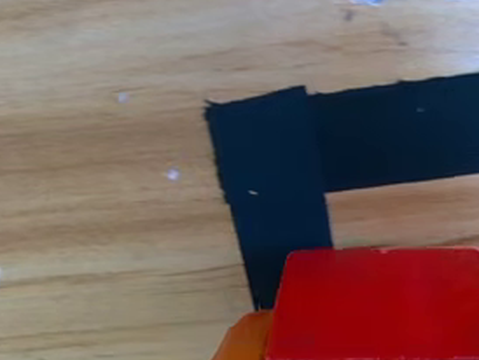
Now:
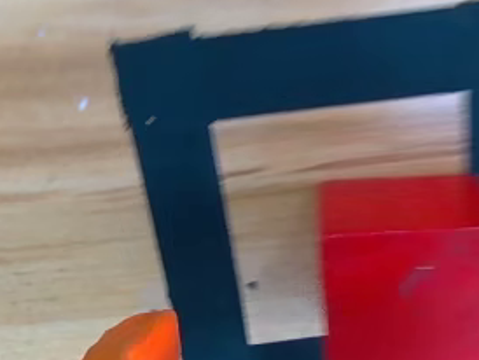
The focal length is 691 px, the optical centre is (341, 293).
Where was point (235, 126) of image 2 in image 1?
[351, 198]
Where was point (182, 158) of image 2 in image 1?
[289, 233]
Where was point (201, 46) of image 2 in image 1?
[316, 105]
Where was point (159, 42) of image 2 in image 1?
[265, 103]
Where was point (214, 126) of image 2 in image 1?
[327, 198]
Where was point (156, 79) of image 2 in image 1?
[259, 146]
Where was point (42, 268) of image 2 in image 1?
[129, 350]
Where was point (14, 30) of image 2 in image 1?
[92, 93]
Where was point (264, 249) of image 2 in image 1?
hidden
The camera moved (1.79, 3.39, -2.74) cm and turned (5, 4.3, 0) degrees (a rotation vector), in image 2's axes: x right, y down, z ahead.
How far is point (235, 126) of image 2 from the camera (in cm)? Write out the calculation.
In image 1: (351, 198)
Lens distortion: small
With the camera's turn undone = (351, 198) rotated by (-5, -4.3, 0) degrees = (299, 259)
Parallax in y = 259 − 126 = 133 px
Pixels from centre = 259 − 293 = -34 px
Depth = (focal length × move down − pixels from centre × move ahead) / parallax = (691 × 3.39 − (-34) × (-2.74)) / 133 = (2342.49 − 93.16) / 133 = 2249.33 / 133 = 16.9 cm
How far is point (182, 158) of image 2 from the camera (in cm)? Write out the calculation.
In image 1: (289, 233)
Lens distortion: small
With the camera's turn undone = (289, 233) rotated by (-5, -4.3, 0) degrees = (237, 293)
Parallax in y = 293 − 158 = 135 px
Pixels from centre = 293 − 293 = 0 px
Depth = (focal length × move down − pixels from centre × move ahead) / parallax = (691 × 3.39 − 0 × (-2.74)) / 135 = (2342.49 − 0) / 135 = 2342.49 / 135 = 17.4 cm
